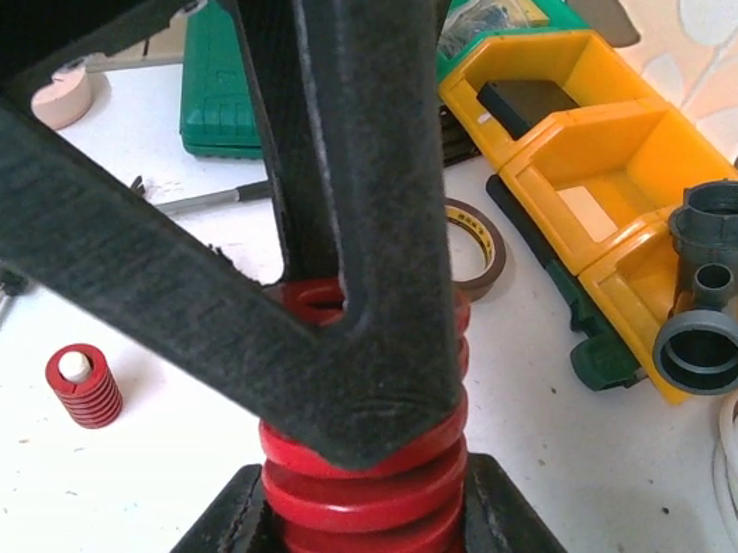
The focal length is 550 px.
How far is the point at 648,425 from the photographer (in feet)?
1.332

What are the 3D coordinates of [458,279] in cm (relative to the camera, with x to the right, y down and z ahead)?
(7.3, 0.3, 45.1)

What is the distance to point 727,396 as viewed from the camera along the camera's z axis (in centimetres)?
43.4

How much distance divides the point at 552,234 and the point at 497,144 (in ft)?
0.329

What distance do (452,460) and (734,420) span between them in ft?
1.349

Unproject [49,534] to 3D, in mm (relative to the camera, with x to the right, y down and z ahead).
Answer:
(-175, 141, 286)

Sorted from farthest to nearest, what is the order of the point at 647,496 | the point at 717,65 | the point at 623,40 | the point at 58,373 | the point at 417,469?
the point at 623,40 → the point at 717,65 → the point at 647,496 → the point at 58,373 → the point at 417,469

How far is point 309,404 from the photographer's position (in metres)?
0.061

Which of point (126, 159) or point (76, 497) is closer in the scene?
point (76, 497)

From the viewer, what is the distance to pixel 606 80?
22.25 inches

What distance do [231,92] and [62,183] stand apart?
44.0 cm

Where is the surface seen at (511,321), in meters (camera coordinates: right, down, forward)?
(0.113, 0.036, 0.436)

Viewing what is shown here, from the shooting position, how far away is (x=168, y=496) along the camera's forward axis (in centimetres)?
30.8

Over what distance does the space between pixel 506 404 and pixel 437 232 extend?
0.358m

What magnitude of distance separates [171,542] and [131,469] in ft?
0.160

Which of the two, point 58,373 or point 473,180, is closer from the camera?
point 58,373

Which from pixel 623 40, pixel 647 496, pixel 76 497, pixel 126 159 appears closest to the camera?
pixel 76 497

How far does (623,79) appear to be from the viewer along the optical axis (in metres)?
0.549

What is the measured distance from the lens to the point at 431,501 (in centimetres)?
7.4

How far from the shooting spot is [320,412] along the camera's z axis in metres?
0.061

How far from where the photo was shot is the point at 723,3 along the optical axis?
1.535 feet

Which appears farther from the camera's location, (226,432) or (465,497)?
(226,432)

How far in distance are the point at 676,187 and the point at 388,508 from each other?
0.551 metres
